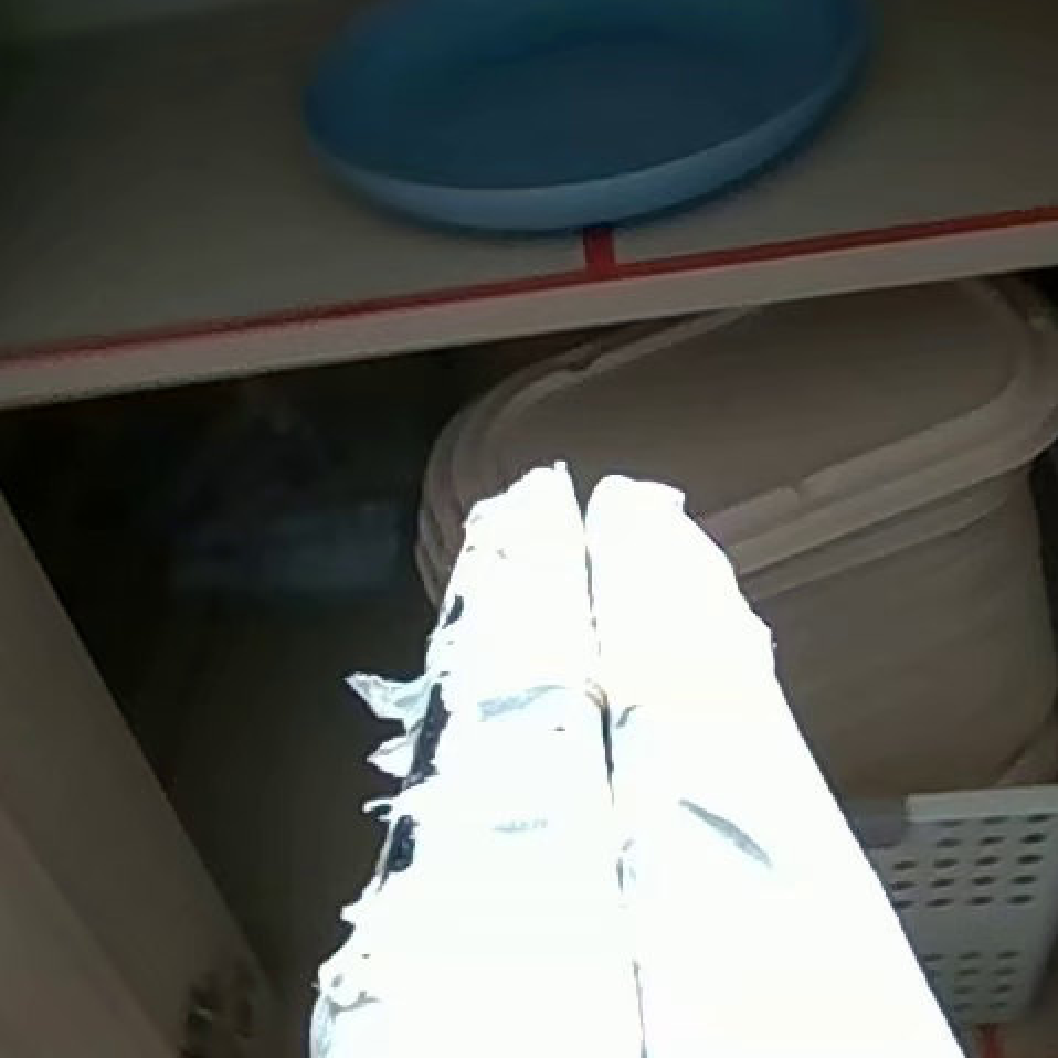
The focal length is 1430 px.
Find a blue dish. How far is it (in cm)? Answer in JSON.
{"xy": [593, 76], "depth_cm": 53.0}
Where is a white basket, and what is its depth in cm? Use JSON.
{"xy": [975, 849], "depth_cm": 56.1}
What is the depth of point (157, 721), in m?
0.919
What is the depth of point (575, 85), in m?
0.527
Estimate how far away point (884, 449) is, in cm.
49.7
